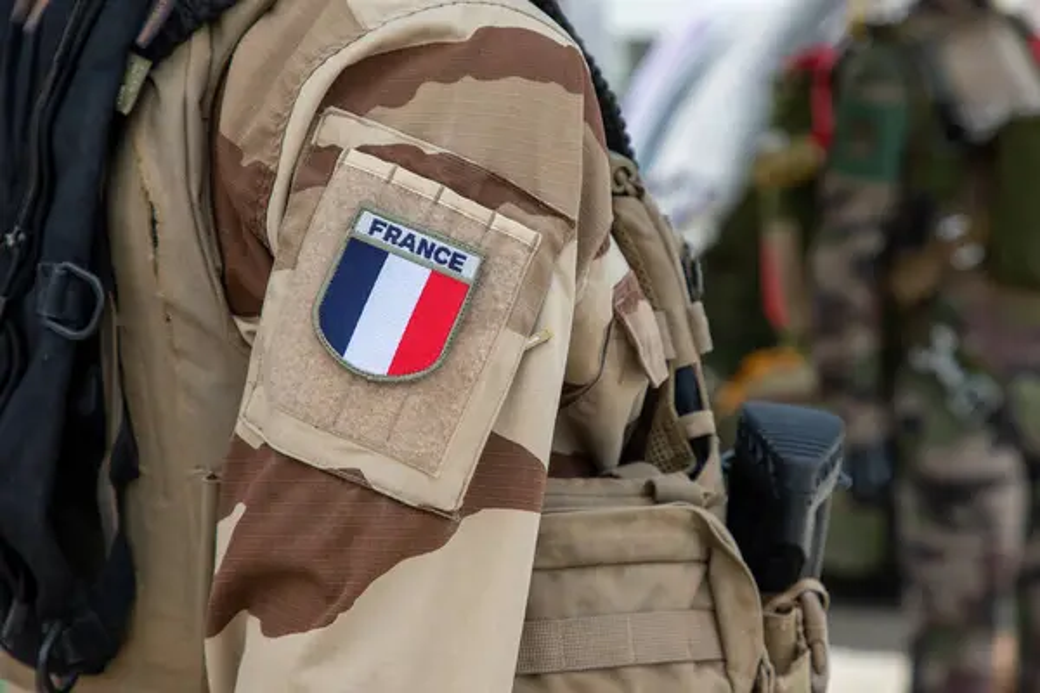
[request] Give me the depth of the plastic buckle at (59, 297). Answer in centimeters. Reply in plain English.
[reply] The plastic buckle at (59, 297) sits about 114.0 cm away.
[request] Give me the depth of the rifle at (782, 489). Answer in centimeters. Reply in plain English.
[reply] The rifle at (782, 489) sits about 131.1 cm away.
[request] Give me the depth of the uniform pocket at (396, 333). Answer in centimeters. Reply in plain English.
[reply] The uniform pocket at (396, 333) sits about 107.2 cm away.
[request] Give me the depth of the point at (188, 527). Answer in centimeters. Reply in plain English.
[reply] The point at (188, 527) sits about 118.0 cm away.
[request] Give me the depth of the point at (404, 47). Answer in centimeters. Reply in plain English.
[reply] The point at (404, 47) sits about 111.1 cm away.
